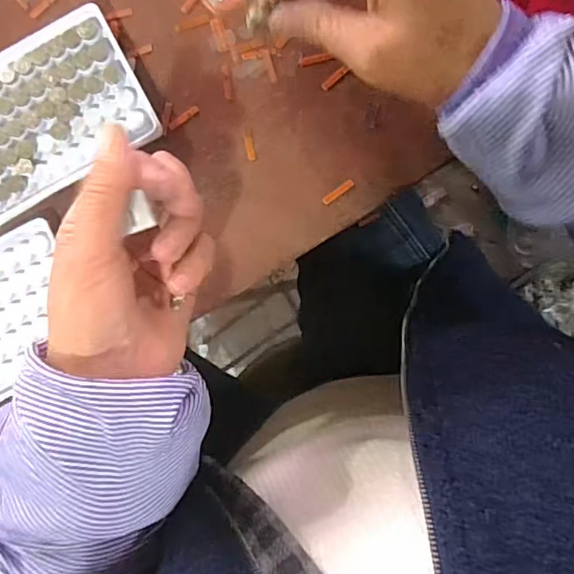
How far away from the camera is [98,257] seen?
9.18 inches

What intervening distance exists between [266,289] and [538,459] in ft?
2.744

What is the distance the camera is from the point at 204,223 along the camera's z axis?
1.085 ft

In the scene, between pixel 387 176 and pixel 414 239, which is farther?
pixel 414 239

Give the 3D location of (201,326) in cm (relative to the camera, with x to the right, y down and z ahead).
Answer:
(-17.3, 7.6, 105.8)

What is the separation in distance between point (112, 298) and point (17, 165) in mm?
144

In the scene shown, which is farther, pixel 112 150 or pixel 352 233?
pixel 352 233

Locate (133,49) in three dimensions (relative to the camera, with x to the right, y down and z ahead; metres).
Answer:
(-0.101, -0.156, 0.329)

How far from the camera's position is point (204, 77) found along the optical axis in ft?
1.082

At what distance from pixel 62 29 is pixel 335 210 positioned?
0.209 meters

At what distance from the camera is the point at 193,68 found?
1.086ft

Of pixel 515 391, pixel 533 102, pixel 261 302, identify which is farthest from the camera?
pixel 261 302

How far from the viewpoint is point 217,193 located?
13.11 inches

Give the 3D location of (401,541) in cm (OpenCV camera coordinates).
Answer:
(5.5, 12.4, 27.3)

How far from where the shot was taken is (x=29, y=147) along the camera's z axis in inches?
12.52

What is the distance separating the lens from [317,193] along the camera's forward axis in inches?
13.16

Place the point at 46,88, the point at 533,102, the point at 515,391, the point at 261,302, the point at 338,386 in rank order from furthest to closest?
the point at 261,302, the point at 338,386, the point at 46,88, the point at 515,391, the point at 533,102

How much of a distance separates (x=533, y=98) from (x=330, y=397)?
0.985 ft

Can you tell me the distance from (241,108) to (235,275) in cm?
10.8

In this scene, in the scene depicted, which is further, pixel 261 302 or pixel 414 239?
pixel 261 302

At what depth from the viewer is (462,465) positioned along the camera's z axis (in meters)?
0.261

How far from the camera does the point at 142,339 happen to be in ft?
0.844

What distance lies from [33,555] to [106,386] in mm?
107
